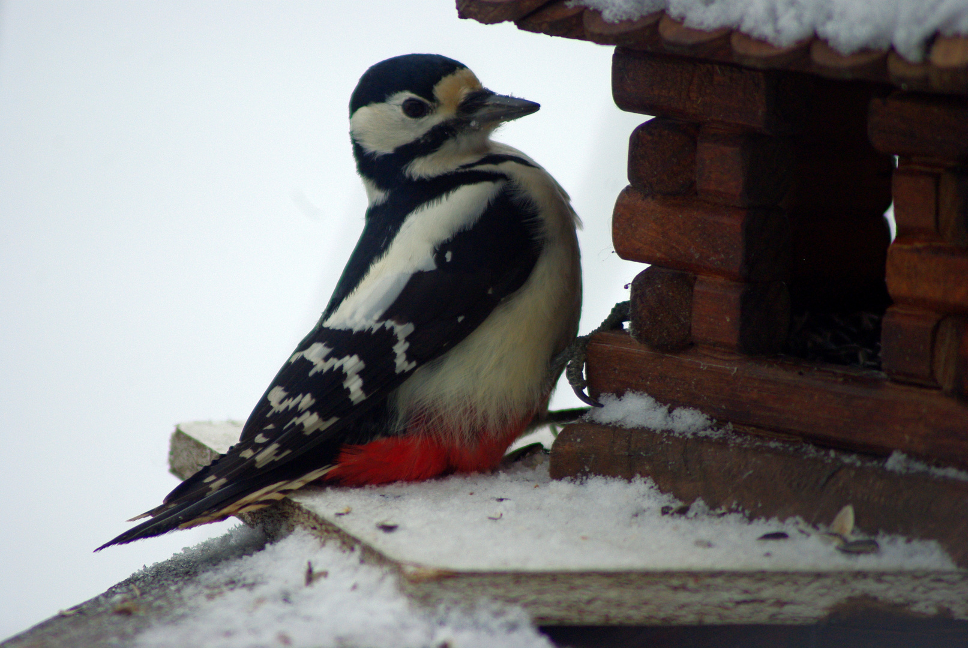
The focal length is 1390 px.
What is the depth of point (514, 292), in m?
0.449
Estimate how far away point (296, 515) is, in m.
0.423
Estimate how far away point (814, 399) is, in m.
0.391
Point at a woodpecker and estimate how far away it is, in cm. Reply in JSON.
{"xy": [415, 309], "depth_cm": 43.9}
